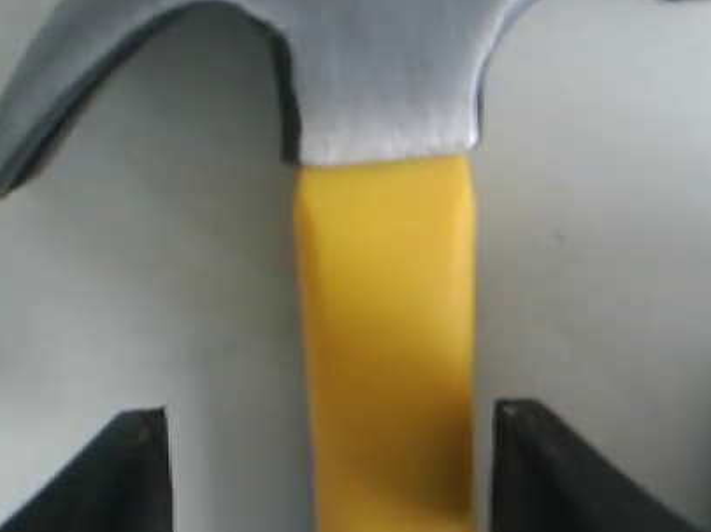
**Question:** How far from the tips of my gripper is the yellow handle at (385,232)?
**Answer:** Approximately 1.4in

